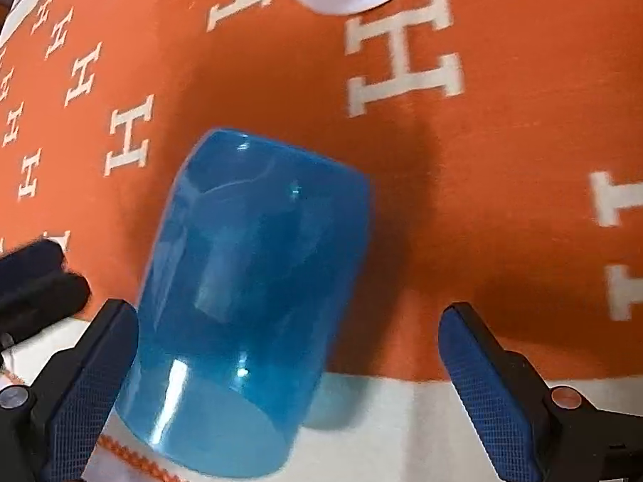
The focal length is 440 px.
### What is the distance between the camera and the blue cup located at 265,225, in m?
0.113 m.

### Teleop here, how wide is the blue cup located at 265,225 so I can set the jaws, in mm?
59 mm.

